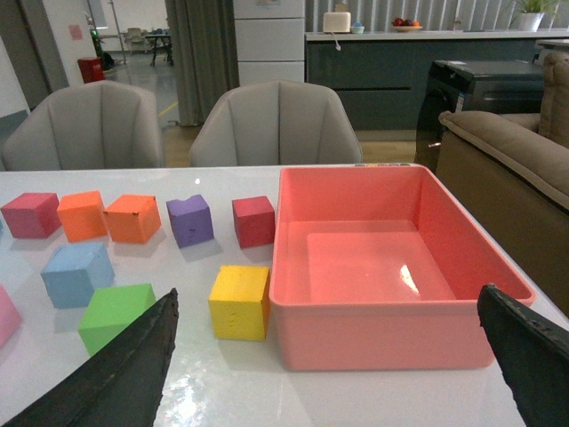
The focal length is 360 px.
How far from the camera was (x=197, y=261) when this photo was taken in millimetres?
552

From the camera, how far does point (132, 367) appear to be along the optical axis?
0.246 feet

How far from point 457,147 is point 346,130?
868mm

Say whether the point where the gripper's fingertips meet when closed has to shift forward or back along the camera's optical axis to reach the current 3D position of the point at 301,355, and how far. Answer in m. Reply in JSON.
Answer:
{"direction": "forward", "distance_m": 0.259}

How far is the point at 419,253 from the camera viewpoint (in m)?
0.553

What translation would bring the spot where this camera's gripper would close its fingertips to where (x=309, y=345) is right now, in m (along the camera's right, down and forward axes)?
(0.017, 0.104, 0.249)

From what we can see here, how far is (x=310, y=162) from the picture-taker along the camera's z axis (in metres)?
1.059

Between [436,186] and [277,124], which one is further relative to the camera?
[277,124]

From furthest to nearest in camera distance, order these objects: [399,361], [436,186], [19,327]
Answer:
[436,186]
[19,327]
[399,361]

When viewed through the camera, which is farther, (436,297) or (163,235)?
(163,235)

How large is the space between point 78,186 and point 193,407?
0.650m

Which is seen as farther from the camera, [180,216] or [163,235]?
[163,235]

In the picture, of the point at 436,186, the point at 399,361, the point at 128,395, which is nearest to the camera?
the point at 128,395

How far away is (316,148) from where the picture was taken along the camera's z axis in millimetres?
1044

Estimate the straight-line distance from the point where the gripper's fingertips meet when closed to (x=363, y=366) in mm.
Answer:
310

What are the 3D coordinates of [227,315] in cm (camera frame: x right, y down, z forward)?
(-6.4, 10.9, 39.5)

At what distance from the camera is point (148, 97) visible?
1.069 m

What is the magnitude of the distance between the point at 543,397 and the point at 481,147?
1.531 m

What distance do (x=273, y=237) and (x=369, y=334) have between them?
0.273 meters

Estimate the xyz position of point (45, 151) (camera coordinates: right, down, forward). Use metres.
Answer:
(-0.728, -0.201, 1.068)

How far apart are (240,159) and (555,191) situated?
36.20 inches

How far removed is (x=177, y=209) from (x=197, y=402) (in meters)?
0.303

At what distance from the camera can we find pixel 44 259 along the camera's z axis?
0.563 m

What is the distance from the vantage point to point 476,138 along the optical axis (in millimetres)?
1423

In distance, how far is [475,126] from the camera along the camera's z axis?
145.2cm

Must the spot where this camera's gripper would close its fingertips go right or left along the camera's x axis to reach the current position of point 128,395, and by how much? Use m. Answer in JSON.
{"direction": "left", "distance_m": 0.041}

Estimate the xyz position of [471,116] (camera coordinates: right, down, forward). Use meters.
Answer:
(0.804, -0.434, 1.512)
